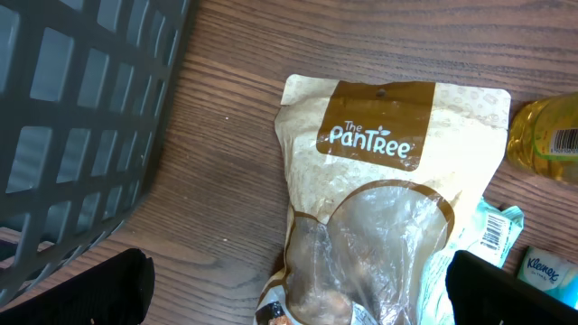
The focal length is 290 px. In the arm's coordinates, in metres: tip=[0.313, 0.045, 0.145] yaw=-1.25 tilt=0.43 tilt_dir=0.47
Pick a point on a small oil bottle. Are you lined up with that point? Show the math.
Small oil bottle: at (543, 143)
Where the gripper would land: (299, 206)
Offset right in the picture ≈ 0.166 m
Offset up in the picture ≈ 0.046 m
Picture right, in the arm's axes = (cos(yaw), sin(yaw)) = (cos(-1.25), sin(-1.25)) = (0.315, -0.949)
Picture up, in the arm's axes = (-sin(yaw), cos(yaw)) = (0.949, 0.315)
Move = offset right × picture right + offset up × picture up = 0.166 × (0.315, -0.949) + 0.046 × (0.949, 0.315) = (0.096, -0.143) m
Goal = tip + move = (0.313, 0.045) + (0.096, -0.143) = (0.409, -0.098) m
Distance to move = √(0.096² + (-0.143)²) = 0.172 m
Lined up (within 0.02 m)? 0.172 ≥ 0.02, so no
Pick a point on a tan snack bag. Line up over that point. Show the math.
Tan snack bag: at (394, 145)
Where the gripper would land: (299, 206)
Offset right in the picture ≈ 0.062 m
Offset up in the picture ≈ 0.043 m
Picture right, in the arm's axes = (cos(yaw), sin(yaw)) = (cos(-1.25), sin(-1.25)) = (0.315, -0.949)
Picture up, in the arm's axes = (-sin(yaw), cos(yaw)) = (0.949, 0.315)
Move = offset right × picture right + offset up × picture up = 0.062 × (0.315, -0.949) + 0.043 × (0.949, 0.315) = (0.060, -0.045) m
Goal = tip + move = (0.313, 0.045) + (0.060, -0.045) = (0.373, 0.000) m
Distance to move = √(0.060² + (-0.045)²) = 0.075 m
Lined up to begin with (within 0.02 m)? 0.075 ≥ 0.02, so no
